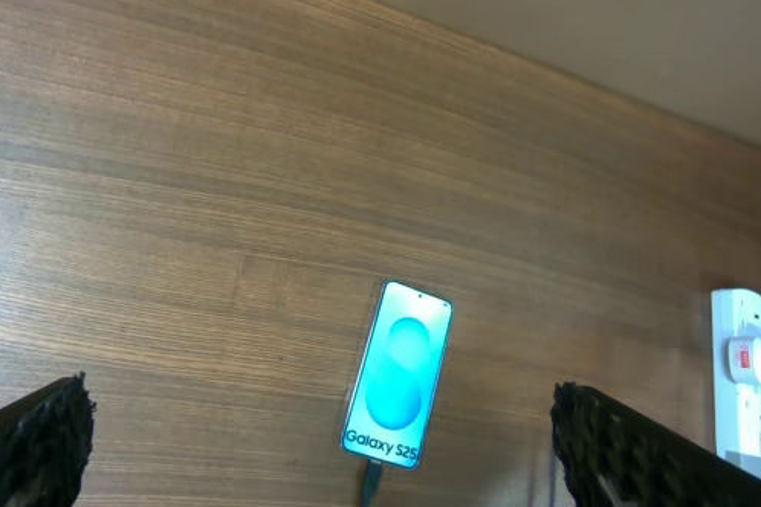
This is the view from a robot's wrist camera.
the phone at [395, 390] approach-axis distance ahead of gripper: 25 cm
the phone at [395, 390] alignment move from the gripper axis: 5 cm to the right, 23 cm down
